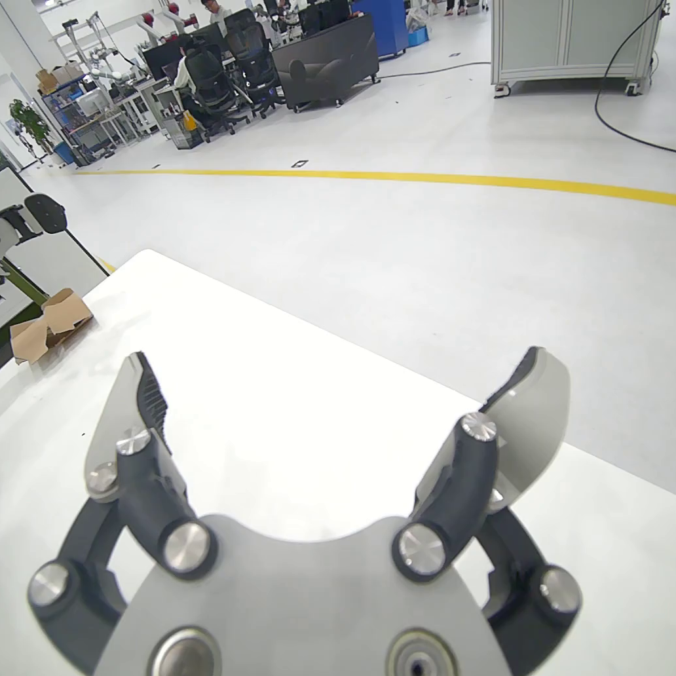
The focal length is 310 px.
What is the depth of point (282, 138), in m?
3.000
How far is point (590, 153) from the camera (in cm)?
152.0
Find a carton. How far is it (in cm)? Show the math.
Pixel: (65, 313)
Endpoints: (12, 352), (82, 300)
Apparent size = √((82 − 12)² + (352 − 300)²) = 87 px
Real size ≈ 15.4 cm
Depth = focal length × real size / apparent size = 310 × 15.4 / 87 = 54.9 cm
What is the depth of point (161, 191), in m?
2.864
